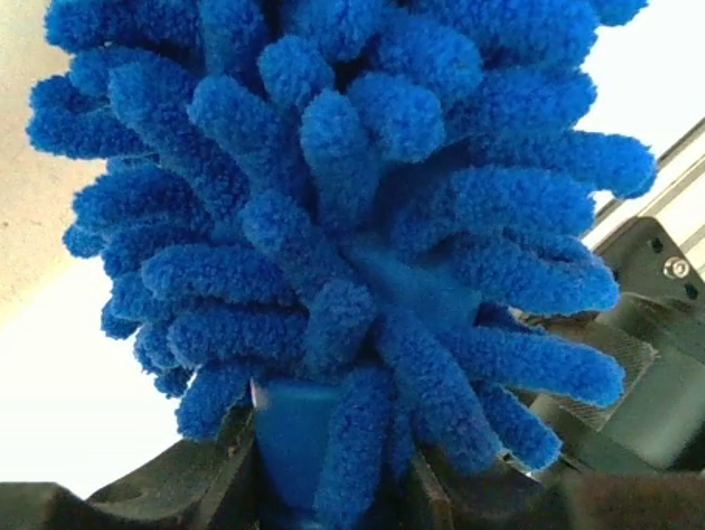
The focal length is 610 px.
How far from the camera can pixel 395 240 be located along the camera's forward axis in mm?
97

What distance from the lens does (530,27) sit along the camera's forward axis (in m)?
0.085

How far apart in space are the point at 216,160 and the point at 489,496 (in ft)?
0.202

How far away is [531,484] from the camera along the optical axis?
3.10 inches

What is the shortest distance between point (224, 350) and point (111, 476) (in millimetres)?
270

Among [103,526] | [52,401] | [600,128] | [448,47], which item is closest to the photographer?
[103,526]

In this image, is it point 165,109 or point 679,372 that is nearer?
point 165,109

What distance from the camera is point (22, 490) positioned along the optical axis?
0.032 metres

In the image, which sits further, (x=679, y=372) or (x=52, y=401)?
(x=52, y=401)

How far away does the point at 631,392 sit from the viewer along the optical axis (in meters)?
0.218

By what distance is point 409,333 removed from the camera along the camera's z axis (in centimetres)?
9.6

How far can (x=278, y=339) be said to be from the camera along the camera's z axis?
9.9cm

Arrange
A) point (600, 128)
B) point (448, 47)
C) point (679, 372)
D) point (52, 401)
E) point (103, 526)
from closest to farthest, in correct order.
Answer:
point (103, 526), point (448, 47), point (679, 372), point (52, 401), point (600, 128)

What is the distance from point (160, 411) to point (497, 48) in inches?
11.45

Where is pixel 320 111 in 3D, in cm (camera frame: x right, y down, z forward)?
(-0.4, -2.0, 8.1)

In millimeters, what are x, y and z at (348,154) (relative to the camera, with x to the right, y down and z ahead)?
(-1, -15, 84)

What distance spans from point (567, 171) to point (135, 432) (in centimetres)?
29.7

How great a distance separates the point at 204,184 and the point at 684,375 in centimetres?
18.8

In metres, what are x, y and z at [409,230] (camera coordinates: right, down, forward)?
(0.009, -0.005, 0.095)

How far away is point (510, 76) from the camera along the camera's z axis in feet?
0.292

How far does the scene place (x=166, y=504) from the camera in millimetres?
66

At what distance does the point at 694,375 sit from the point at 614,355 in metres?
0.028

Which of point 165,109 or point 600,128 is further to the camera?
point 600,128
